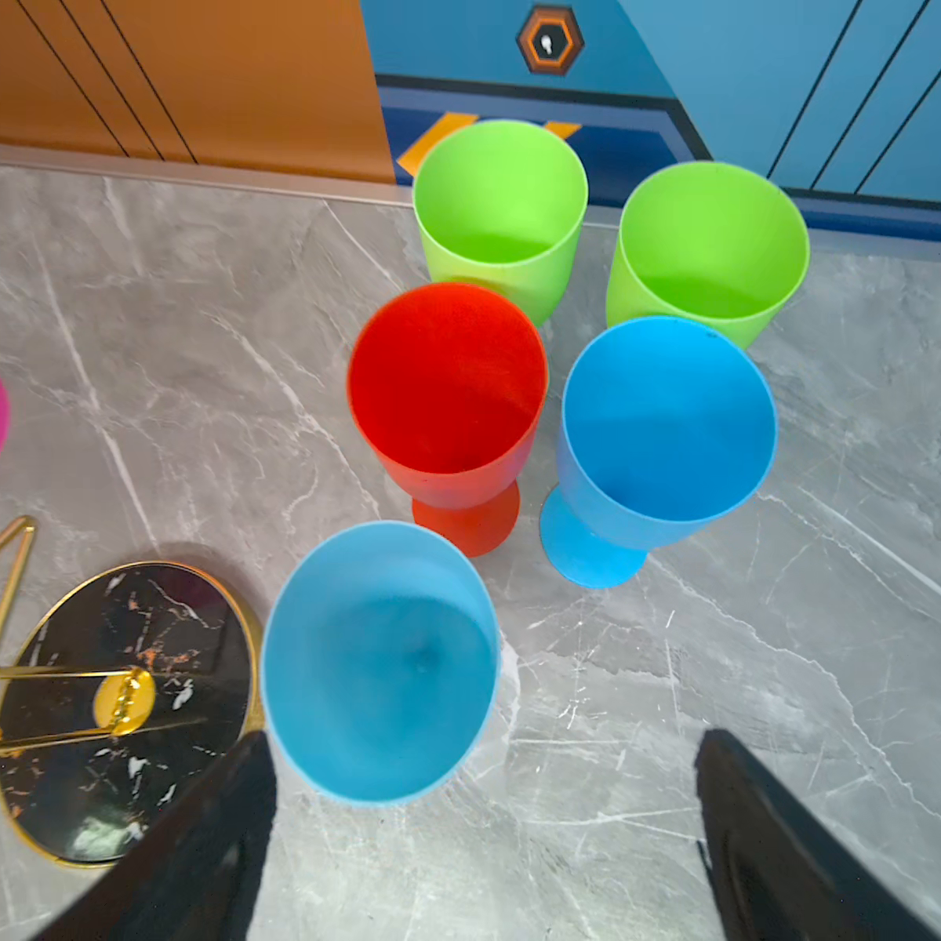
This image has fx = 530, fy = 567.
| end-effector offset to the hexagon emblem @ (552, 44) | 5.3 centimetres right, then 16.2 centimetres up, then 39.3 centimetres forward |
